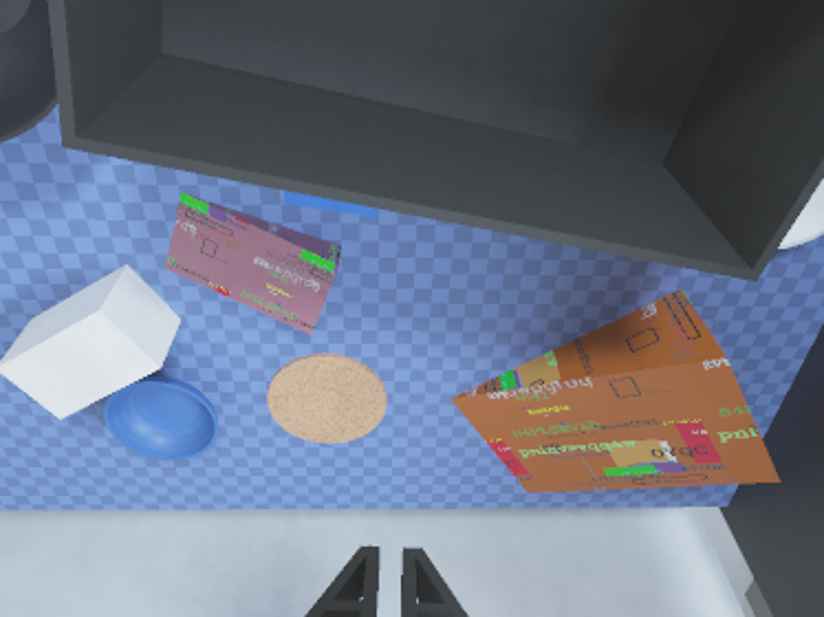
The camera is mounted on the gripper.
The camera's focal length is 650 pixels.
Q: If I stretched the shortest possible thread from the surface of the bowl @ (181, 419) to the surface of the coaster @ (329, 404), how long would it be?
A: around 3.7 cm
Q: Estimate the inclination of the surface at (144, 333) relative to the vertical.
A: around 1 deg
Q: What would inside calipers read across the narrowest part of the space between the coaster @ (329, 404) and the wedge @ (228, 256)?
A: around 3.5 cm
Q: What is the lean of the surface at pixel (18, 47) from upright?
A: around 56 deg
